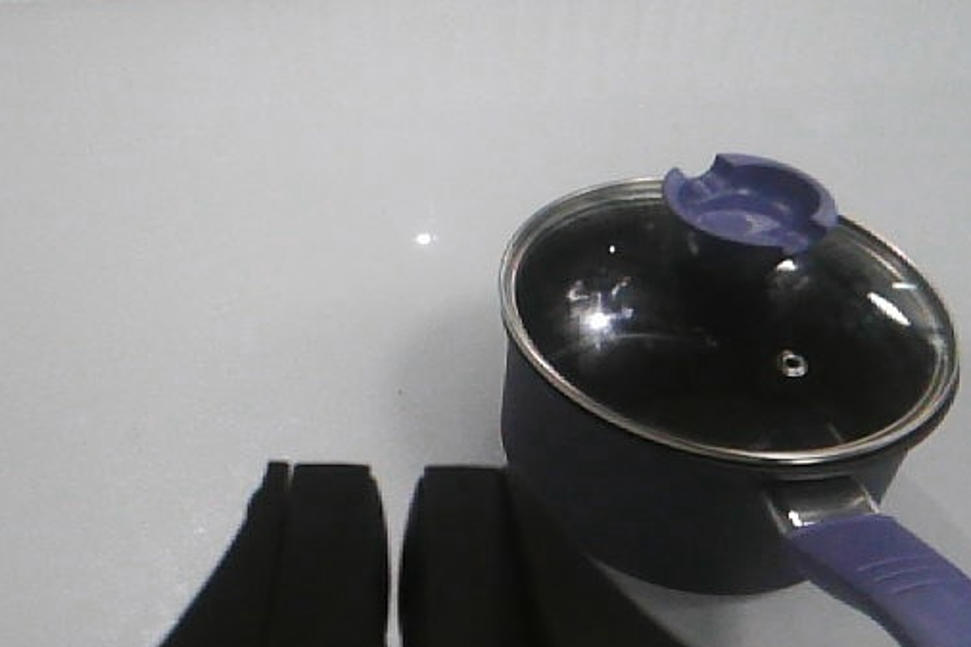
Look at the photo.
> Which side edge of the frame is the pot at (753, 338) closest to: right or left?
right
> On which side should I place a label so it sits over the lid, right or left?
right
